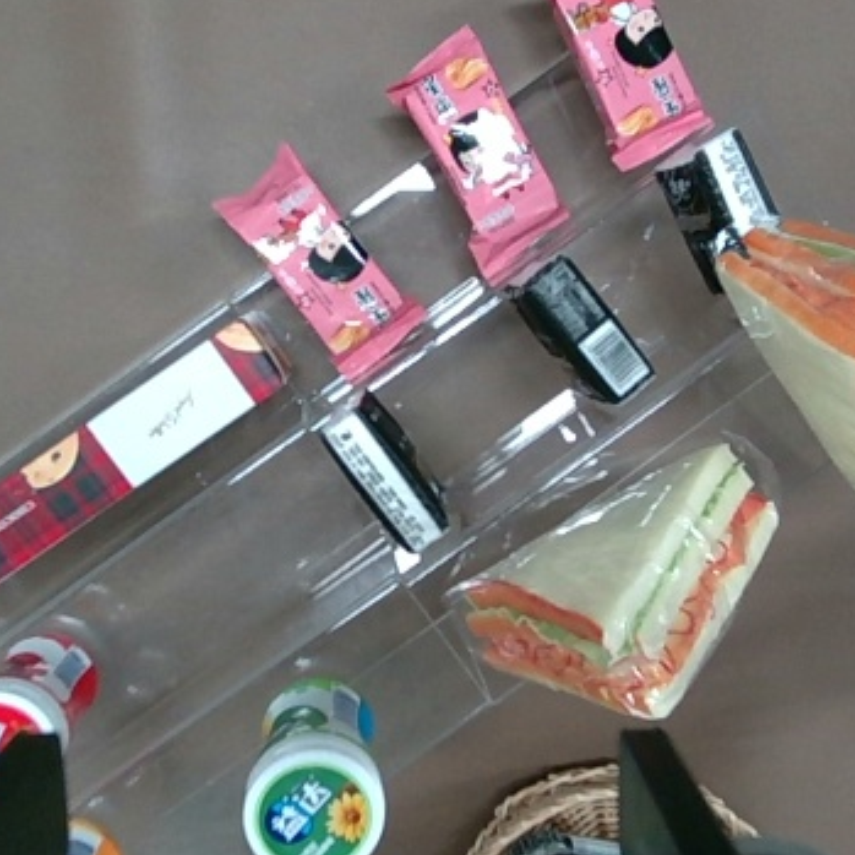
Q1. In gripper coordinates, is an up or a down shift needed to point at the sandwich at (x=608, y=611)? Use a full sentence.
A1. To aim directly at the sandwich at (x=608, y=611), the end effector must shift, in its own frame, down.

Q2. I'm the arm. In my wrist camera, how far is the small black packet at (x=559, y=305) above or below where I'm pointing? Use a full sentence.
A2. Looking through the wrist camera, the vertical separation between the gripper's forward line and the small black packet at (x=559, y=305) is 7 cm up.

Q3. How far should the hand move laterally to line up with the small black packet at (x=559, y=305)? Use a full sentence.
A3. Seen from the wrist camera, the small black packet at (x=559, y=305) is offset from the fingertips by 8 cm to the right.

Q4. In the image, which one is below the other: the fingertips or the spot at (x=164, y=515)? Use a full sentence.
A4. The fingertips appear below the spot at (x=164, y=515) in the image.

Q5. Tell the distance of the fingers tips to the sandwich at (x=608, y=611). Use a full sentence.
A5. The sandwich at (x=608, y=611) sits 21 cm from the gripper's fingertips.

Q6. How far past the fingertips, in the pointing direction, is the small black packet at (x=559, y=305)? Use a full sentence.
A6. The gripper's remaining advance to be level with the small black packet at (x=559, y=305) is 30 cm.

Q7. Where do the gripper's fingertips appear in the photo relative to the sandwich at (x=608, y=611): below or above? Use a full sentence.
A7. The gripper's fingertips appear below the sandwich at (x=608, y=611) in the photo.

